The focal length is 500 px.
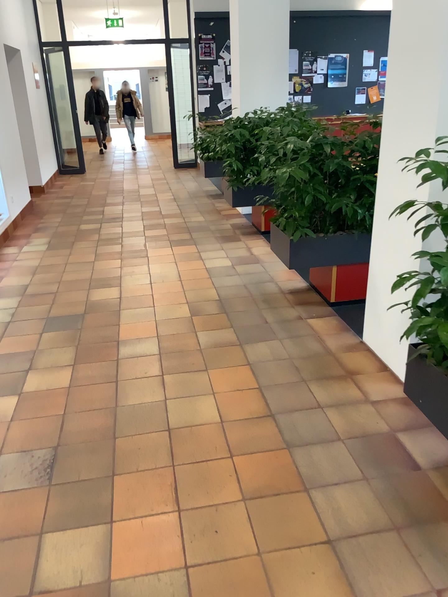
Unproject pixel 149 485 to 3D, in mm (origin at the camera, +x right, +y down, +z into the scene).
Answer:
(-298, 781, 2010)

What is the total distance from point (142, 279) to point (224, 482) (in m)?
2.43

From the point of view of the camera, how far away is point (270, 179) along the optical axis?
133 inches

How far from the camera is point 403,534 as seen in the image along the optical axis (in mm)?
1747

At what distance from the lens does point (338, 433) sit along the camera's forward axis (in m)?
2.25

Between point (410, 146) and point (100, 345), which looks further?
point (100, 345)

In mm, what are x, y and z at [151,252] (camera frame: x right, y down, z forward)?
(-695, -391, 4840)

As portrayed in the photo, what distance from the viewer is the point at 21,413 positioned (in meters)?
2.49

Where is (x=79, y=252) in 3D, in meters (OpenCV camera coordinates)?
(-1.42, -0.40, 4.91)

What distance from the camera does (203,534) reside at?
5.82 feet

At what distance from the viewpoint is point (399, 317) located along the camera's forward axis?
260cm

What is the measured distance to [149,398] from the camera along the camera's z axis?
101 inches

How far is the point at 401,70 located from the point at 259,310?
1.80 metres

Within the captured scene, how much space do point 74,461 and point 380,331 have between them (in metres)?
1.74

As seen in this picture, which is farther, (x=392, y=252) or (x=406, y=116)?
(x=392, y=252)

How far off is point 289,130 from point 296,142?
0.68 feet

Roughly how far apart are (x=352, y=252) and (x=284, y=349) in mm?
873

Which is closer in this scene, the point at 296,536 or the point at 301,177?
the point at 296,536

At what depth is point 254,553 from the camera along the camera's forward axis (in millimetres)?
1694

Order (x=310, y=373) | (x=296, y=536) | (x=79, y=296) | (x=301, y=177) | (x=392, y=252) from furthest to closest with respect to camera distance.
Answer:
1. (x=79, y=296)
2. (x=301, y=177)
3. (x=310, y=373)
4. (x=392, y=252)
5. (x=296, y=536)

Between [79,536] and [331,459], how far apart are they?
3.41 feet

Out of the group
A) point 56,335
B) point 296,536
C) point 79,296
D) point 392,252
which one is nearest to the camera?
point 296,536

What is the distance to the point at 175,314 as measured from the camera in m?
3.52
